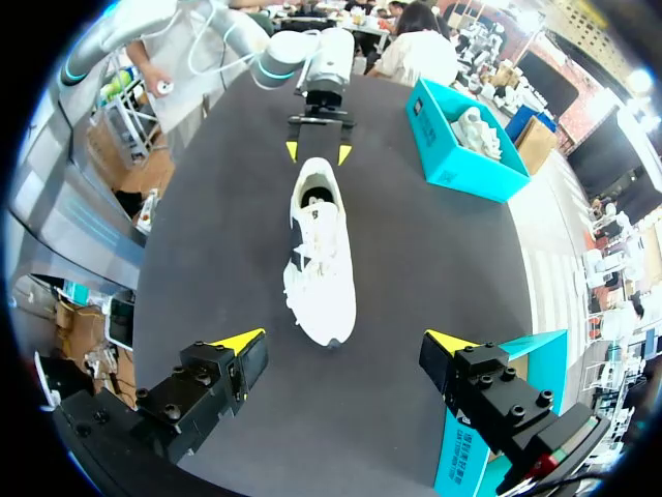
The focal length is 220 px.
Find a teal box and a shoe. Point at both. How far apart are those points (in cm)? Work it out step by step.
Teal box: pixel (451, 166), depth ≈ 43.0 cm
Shoe: pixel (318, 279), depth ≈ 29.6 cm
Offset across the image ≈ 36.7 cm
Depth offset = 43.0 - 29.6 = 13.4 cm
Distance = √(offset across the image² + depth offset²) = √(36.7² + 13.4²) = 39.1 cm
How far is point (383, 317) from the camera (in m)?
0.372
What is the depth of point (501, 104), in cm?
278.1
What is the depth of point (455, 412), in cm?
6.2
